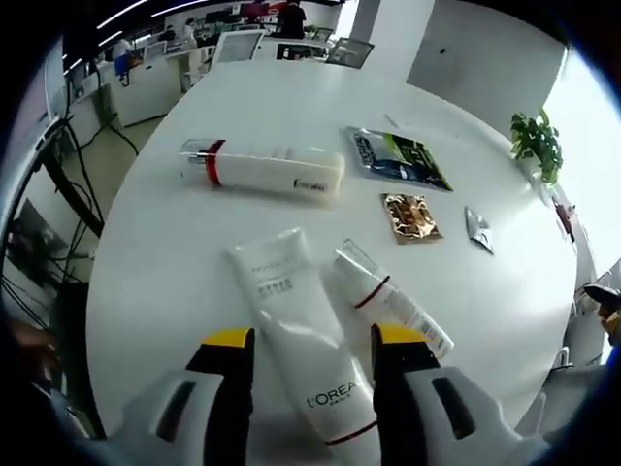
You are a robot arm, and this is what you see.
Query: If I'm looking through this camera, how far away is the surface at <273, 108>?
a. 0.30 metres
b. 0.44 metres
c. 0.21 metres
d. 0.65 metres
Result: a
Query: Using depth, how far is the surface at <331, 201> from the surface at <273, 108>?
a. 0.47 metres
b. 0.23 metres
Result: b
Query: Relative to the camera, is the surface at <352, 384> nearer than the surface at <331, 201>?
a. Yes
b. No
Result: a
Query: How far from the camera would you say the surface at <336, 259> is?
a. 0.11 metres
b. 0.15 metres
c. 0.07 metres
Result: b
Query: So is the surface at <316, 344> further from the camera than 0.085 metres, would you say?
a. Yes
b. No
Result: a
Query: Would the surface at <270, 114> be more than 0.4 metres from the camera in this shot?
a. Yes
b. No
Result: b
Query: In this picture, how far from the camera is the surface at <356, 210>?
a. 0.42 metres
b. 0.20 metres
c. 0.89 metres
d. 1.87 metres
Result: b
